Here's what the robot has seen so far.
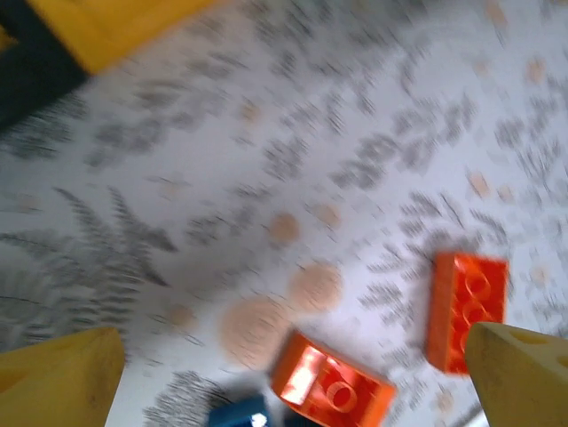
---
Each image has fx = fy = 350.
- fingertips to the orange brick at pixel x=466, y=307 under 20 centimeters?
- yep
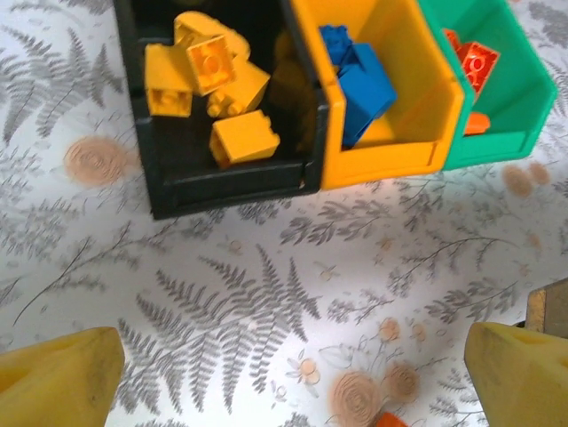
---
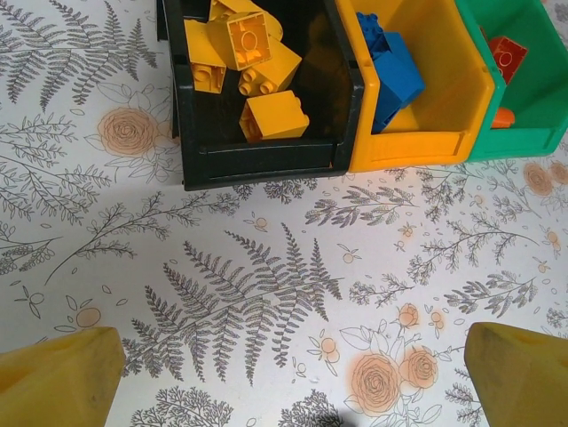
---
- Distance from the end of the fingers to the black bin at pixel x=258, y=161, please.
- around 15.4 centimeters
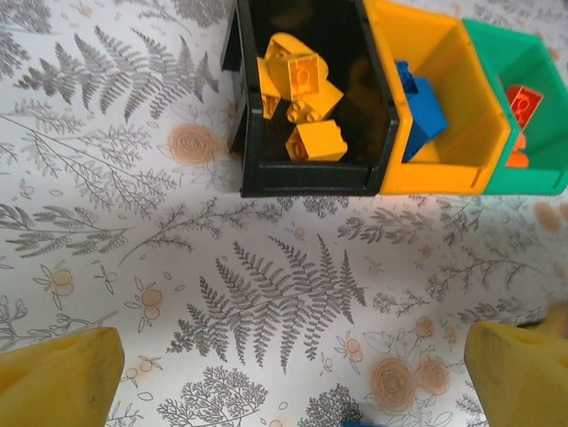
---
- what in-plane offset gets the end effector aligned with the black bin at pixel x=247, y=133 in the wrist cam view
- left by 2.9 centimeters; up by 1.8 centimeters
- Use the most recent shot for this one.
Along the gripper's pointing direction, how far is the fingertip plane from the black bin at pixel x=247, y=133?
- around 16.5 centimeters
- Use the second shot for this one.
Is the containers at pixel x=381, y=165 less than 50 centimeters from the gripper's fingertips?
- yep
